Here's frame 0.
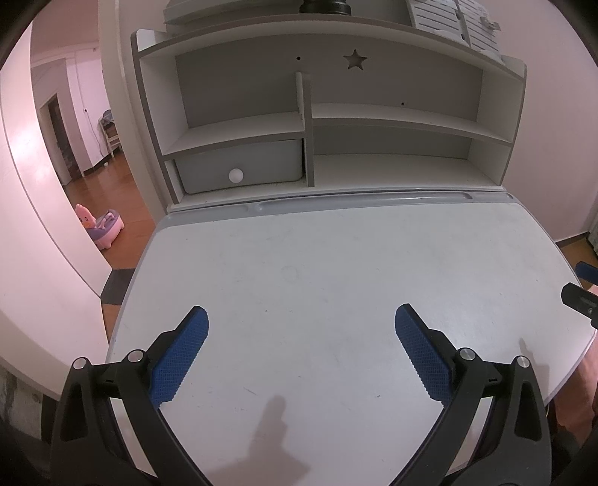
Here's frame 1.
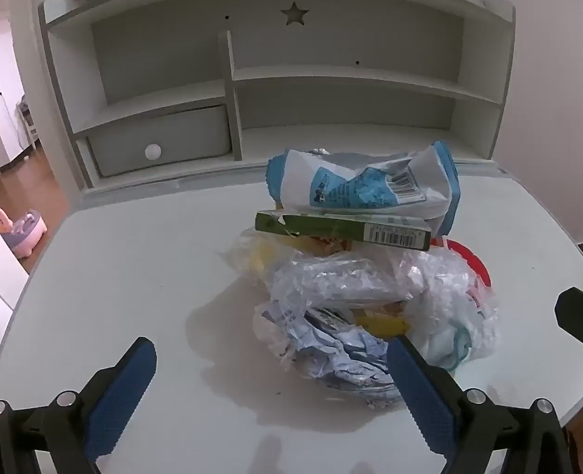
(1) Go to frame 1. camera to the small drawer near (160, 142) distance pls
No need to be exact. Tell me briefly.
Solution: Estimated at 0.38 m.
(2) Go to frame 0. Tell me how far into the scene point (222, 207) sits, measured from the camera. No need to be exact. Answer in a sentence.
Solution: Its depth is about 0.37 m.
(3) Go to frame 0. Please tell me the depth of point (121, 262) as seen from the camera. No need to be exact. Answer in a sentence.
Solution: Its depth is about 1.17 m.
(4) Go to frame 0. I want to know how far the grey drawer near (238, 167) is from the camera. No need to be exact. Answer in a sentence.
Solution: I'd estimate 0.37 m.
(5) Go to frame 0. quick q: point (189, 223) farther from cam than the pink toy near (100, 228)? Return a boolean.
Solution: false
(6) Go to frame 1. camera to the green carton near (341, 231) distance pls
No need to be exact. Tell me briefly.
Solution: 0.15 m from the camera.
